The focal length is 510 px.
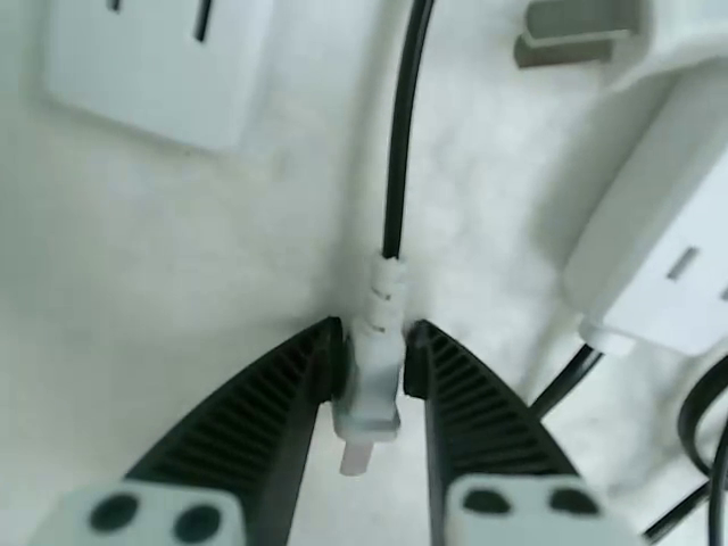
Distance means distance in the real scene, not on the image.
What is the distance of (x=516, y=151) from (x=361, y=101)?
32 mm

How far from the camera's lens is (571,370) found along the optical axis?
0.116m

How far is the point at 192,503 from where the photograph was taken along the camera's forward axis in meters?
0.072

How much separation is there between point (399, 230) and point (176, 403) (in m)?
0.076

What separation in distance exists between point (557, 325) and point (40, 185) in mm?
116

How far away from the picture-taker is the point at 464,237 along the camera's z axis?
110 millimetres

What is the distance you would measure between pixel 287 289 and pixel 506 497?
6.3cm

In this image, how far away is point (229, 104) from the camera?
8.7 centimetres

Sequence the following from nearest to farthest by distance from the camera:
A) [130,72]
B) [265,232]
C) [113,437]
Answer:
1. [130,72]
2. [265,232]
3. [113,437]

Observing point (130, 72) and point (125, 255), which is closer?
point (130, 72)

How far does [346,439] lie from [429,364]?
29 mm

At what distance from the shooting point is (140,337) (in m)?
0.122

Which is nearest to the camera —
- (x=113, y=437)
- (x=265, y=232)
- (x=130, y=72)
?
(x=130, y=72)

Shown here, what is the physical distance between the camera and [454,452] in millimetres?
87

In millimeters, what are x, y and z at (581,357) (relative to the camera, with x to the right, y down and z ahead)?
(46, 19, 114)

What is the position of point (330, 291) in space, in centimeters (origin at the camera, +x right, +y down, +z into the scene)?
(-1.0, 0.4, 11.6)

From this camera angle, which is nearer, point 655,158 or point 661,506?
point 655,158

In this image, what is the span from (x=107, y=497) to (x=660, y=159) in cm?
10.3

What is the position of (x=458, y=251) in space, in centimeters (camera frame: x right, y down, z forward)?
(1.8, -0.5, 11.1)

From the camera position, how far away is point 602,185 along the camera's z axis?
0.105 m

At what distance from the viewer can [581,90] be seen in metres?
0.095

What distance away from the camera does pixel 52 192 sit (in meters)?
0.104

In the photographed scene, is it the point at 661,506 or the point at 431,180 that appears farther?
the point at 661,506
